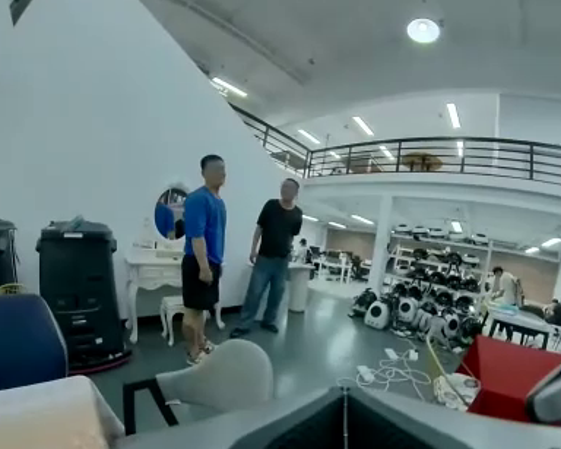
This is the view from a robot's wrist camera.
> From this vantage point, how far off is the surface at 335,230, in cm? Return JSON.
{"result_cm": 750.6}
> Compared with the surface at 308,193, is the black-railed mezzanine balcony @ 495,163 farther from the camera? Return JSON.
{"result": false}
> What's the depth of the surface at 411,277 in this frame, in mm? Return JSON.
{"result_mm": 3629}
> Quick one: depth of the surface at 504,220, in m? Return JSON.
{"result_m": 3.050}
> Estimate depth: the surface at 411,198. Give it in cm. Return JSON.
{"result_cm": 390.9}
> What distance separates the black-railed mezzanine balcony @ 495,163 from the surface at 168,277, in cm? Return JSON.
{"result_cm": 525.0}
